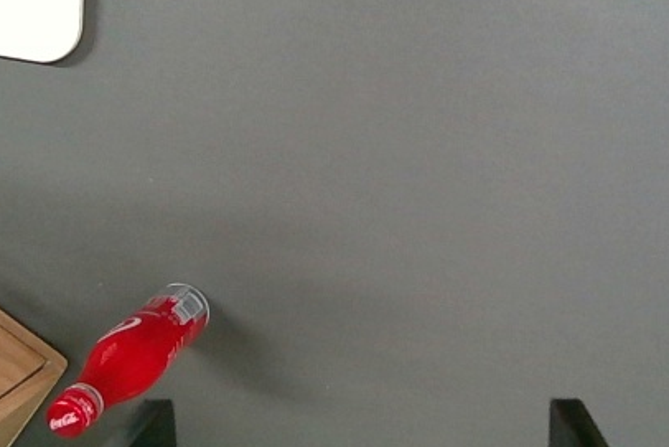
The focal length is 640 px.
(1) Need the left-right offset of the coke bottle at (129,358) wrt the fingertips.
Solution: Left: 0.185m.
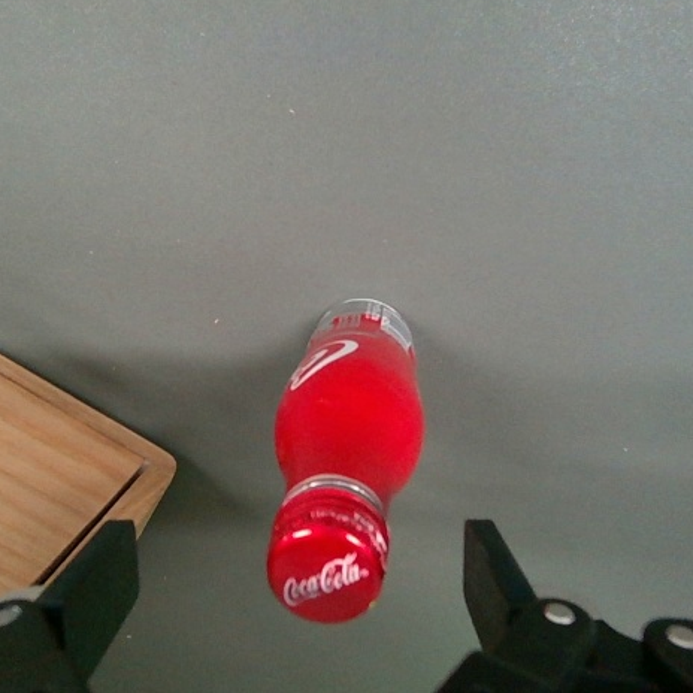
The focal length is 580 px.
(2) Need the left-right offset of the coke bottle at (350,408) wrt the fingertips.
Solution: Right: 0.016m.
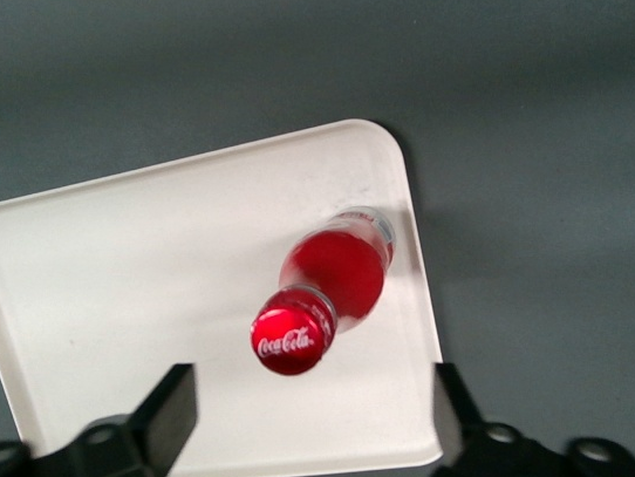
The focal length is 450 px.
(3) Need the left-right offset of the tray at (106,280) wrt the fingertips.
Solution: Left: 0.179m.
